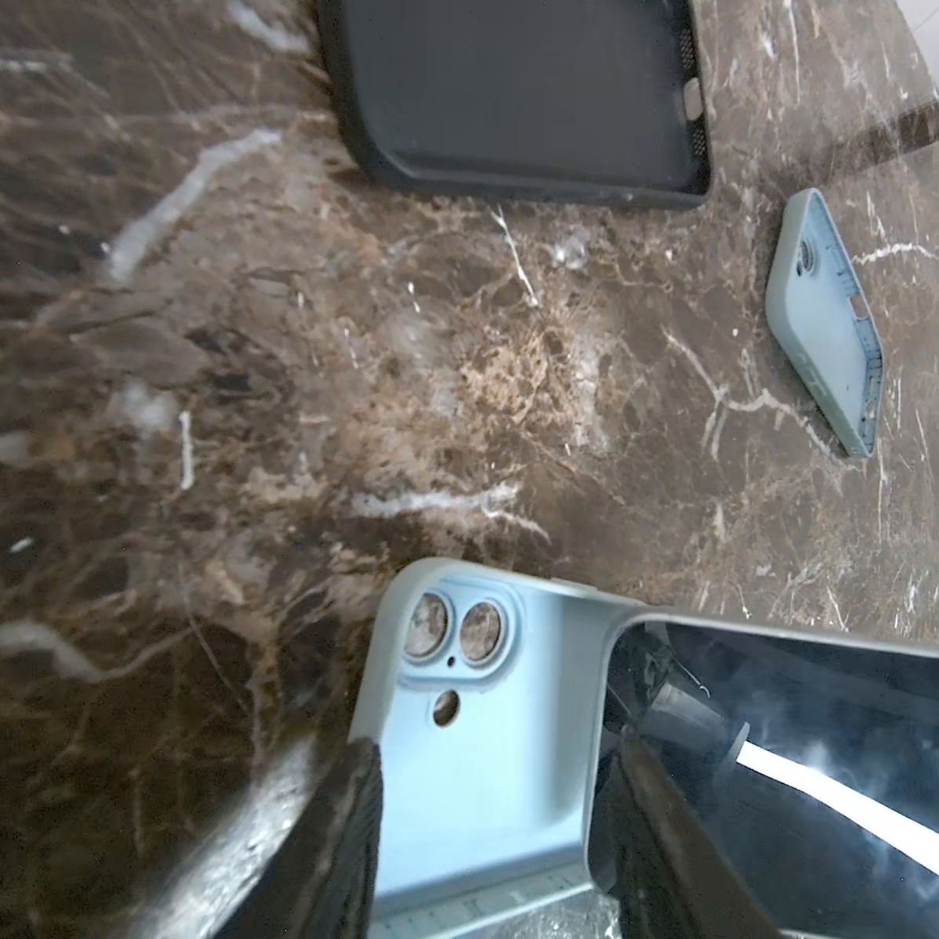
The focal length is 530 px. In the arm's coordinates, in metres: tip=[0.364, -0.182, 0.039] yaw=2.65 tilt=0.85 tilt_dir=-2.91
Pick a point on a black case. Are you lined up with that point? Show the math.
Black case: pixel (494, 99)
Where the gripper would land if lowered vertically: (404, 722)
Offset right in the picture ≈ 0.022 m
Offset up in the picture ≈ 0.141 m
Picture right, in the arm's axes = (cos(yaw), sin(yaw)) = (cos(2.65), sin(2.65)) = (-0.882, 0.472)
Picture up, in the arm's axes = (-sin(yaw), cos(yaw)) = (-0.472, -0.882)
Move = offset right × picture right + offset up × picture up = 0.022 × (-0.882, 0.472) + 0.141 × (-0.472, -0.882) = (-0.086, -0.114) m
New position = tip + move = (0.364, -0.182) + (-0.086, -0.114) = (0.278, -0.296) m
Distance to move = √((-0.086)² + (-0.114)²) = 0.143 m
Lined up (within 0.02 m)? 0.143 ≥ 0.02, so no
